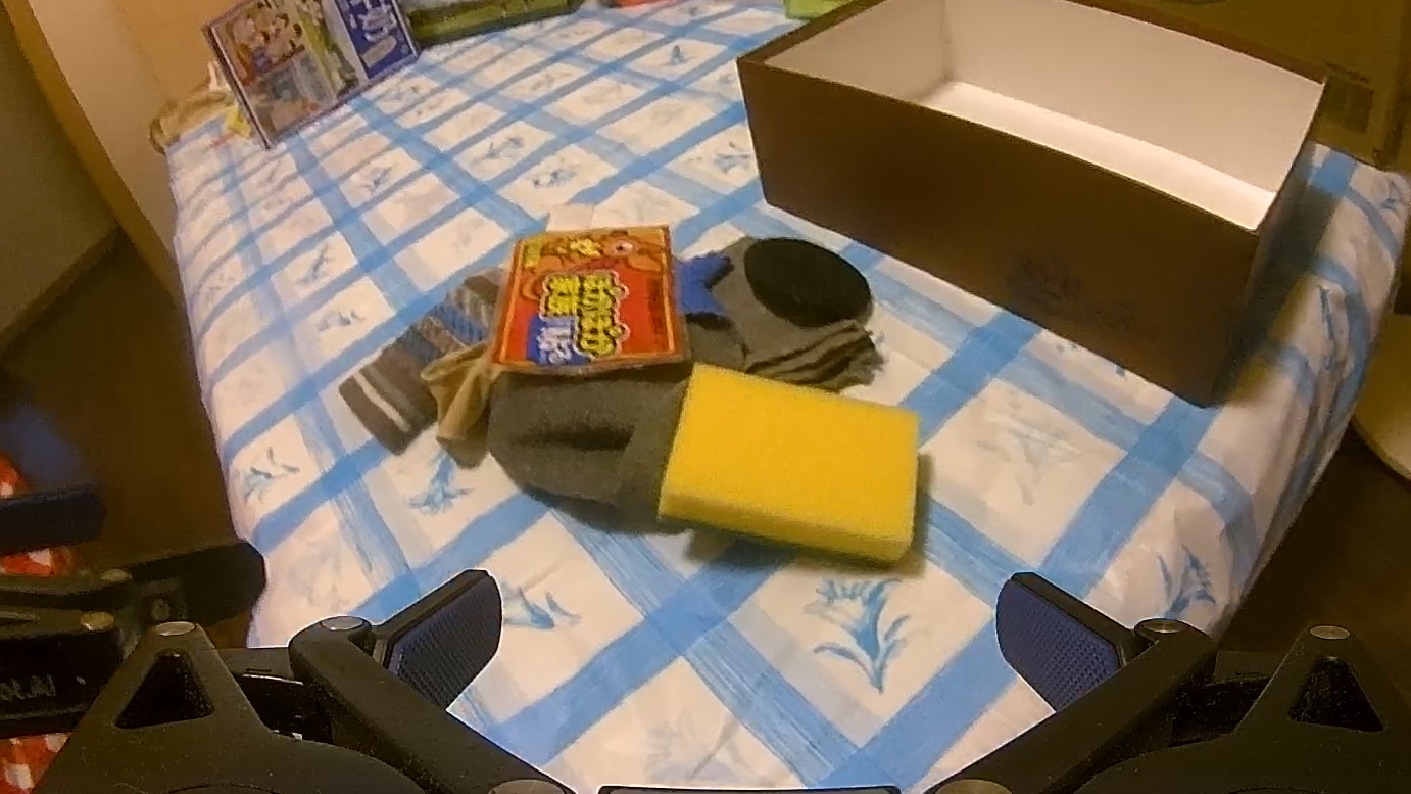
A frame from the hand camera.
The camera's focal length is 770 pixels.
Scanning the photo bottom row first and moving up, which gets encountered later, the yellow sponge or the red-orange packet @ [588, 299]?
the red-orange packet
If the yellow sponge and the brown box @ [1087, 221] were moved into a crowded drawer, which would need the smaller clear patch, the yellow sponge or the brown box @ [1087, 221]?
the yellow sponge
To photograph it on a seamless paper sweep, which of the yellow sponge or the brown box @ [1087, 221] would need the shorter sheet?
the yellow sponge
